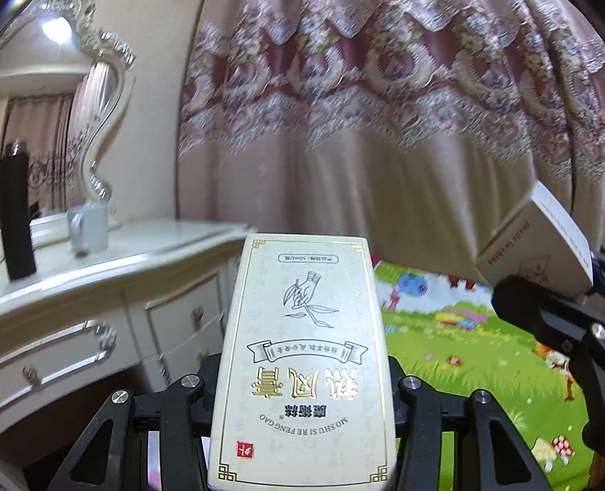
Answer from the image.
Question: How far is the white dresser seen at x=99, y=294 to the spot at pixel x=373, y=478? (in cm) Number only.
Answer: 42.2

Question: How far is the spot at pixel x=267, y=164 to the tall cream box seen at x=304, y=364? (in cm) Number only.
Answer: 76.9

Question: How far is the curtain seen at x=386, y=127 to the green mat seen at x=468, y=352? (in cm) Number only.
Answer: 62.8

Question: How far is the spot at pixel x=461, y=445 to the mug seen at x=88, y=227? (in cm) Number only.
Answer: 51.6

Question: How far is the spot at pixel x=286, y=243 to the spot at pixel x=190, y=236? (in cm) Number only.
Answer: 46.1

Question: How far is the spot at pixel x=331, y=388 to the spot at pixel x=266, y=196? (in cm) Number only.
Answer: 76.2

